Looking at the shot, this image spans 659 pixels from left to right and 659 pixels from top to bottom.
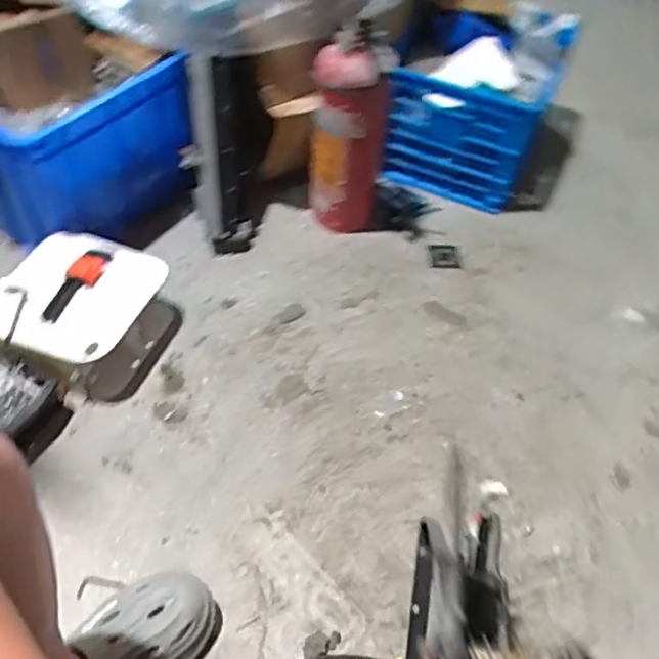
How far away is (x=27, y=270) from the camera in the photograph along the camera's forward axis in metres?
1.049

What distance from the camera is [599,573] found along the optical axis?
2.935 ft

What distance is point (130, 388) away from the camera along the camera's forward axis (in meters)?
1.067

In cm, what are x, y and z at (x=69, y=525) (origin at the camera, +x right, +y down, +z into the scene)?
(-35.9, 27.0, 85.8)

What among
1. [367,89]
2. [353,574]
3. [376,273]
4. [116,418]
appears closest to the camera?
[353,574]

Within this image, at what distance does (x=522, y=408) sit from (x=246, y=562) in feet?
1.711

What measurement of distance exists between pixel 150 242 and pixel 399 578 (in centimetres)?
87.0

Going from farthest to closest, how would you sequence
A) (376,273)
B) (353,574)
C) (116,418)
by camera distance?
(376,273), (116,418), (353,574)

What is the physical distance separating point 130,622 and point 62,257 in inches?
24.08

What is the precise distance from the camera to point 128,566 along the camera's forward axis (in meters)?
0.847

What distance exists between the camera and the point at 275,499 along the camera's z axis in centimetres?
93.8

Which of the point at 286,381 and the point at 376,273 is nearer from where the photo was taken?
the point at 286,381

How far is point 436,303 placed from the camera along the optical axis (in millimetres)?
1222

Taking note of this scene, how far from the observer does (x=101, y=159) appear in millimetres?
1157

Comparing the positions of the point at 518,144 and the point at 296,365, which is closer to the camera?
the point at 296,365

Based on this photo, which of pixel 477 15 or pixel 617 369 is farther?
pixel 477 15

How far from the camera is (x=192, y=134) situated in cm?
121.9

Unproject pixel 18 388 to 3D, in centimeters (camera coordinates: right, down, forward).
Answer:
(-48.8, 9.2, 97.7)

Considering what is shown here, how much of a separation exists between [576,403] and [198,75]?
90.9 centimetres

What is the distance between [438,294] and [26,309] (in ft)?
2.440

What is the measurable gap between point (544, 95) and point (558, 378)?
0.649 m

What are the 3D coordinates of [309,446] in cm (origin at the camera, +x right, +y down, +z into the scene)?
(-3.2, 18.8, 100.0)

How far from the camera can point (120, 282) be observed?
1.048 m
